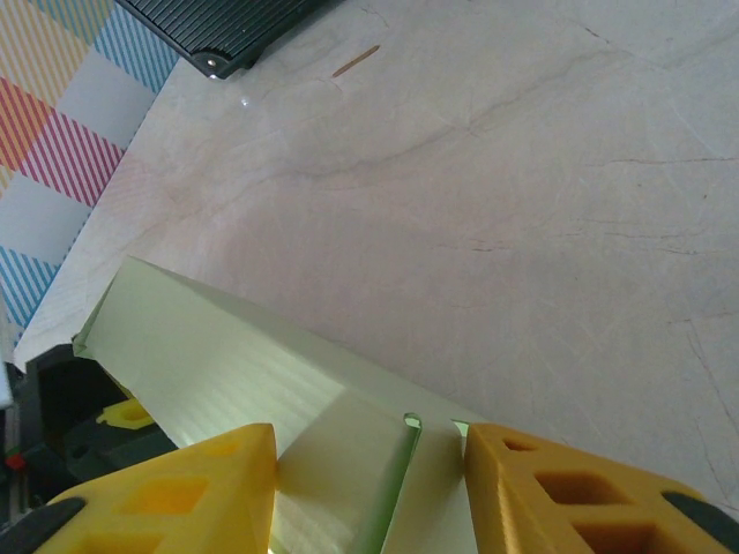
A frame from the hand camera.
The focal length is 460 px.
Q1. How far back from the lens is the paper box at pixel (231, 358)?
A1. 12.3 cm

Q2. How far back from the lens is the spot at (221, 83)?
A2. 44.9 cm

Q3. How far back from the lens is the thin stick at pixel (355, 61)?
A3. 31.8 cm

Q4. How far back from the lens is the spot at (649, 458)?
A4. 13.8 cm

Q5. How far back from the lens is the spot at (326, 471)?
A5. 8.9 cm

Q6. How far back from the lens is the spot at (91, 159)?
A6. 57.6 cm

